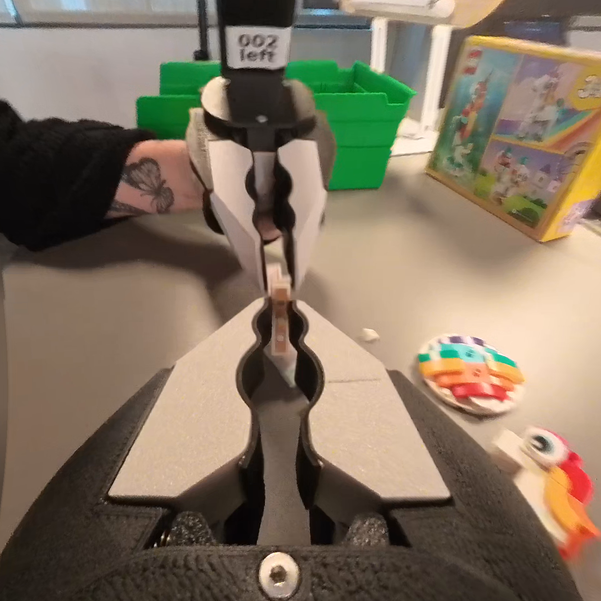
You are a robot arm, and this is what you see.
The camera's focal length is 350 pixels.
farther object (the point at <405, 168> | the point at <335, 305>) ... the point at <405, 168>
farther object (the point at <98, 136> | the point at <343, 84>) ... the point at <343, 84>
farther object (the point at <98, 482> | the point at <292, 262>) ... the point at <292, 262>
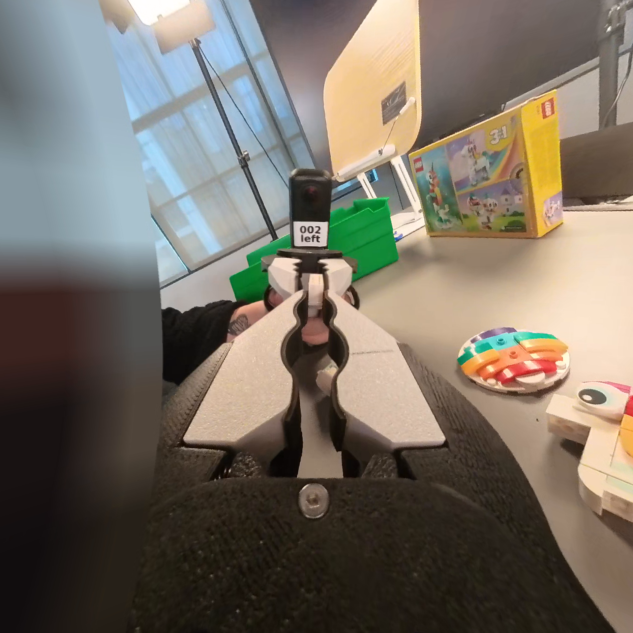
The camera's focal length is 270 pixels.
farther object (the point at <304, 377> | the point at <257, 431>) ... the point at <304, 377>
farther object (the point at <199, 228> | the point at <499, 253>) ... the point at <199, 228>
